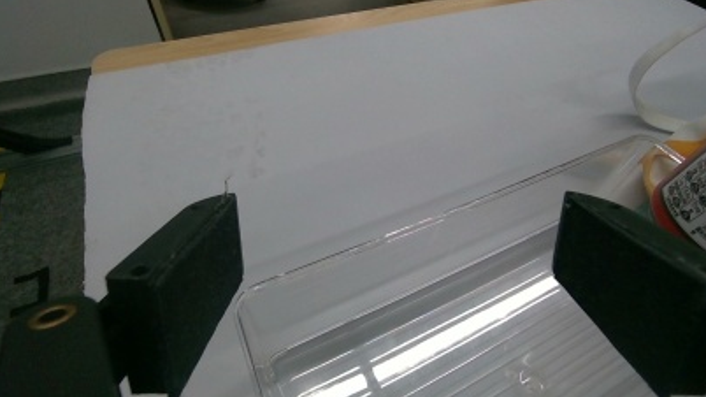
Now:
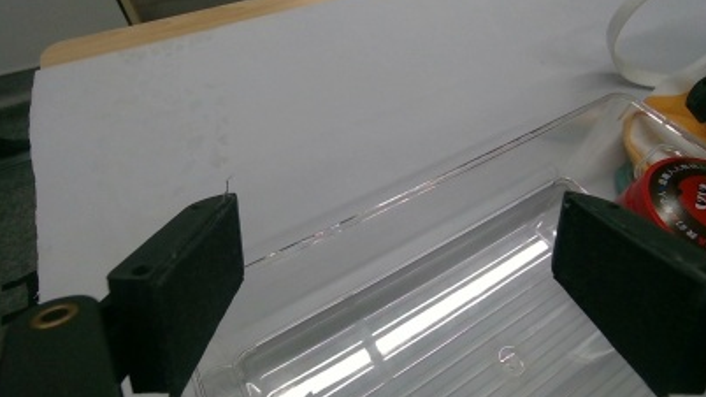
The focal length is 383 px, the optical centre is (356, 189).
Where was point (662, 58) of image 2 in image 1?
[682, 105]
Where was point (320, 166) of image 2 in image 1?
[352, 183]
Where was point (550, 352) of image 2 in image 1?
[570, 377]
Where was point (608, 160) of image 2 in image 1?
[629, 198]
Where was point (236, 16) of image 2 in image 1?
[275, 38]
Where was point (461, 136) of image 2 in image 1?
[486, 164]
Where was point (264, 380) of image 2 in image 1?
[294, 382]
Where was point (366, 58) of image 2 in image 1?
[397, 85]
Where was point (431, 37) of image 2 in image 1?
[459, 70]
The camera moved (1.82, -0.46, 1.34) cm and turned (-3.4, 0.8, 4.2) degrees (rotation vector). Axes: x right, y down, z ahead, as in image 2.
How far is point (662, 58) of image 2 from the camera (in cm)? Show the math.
Same point in image 1: (682, 105)
Lens distortion: small
Without the rotation = (682, 105) rotated by (3.4, -0.8, -4.2) degrees = (670, 58)
Disparity in x = 670 - 662 = 8 px, too small to triangulate
Depth by eye ~ 37.3 cm
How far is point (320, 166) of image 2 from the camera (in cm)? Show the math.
Same point in image 1: (352, 183)
Lens distortion: small
Without the rotation = (352, 183) rotated by (3.4, -0.8, -4.2) degrees = (345, 161)
Disparity in x = 345 - 320 = 25 px
Pixels from centre = 345 - 356 = -11 px
Depth = (focal length * move right - pixels from centre * move ahead) / disparity = (383 * 1.82 - (-11) * 1.34) / 25 = (697.06 - (-14.74)) / 25 = 711.8 / 25 = 28.5 cm
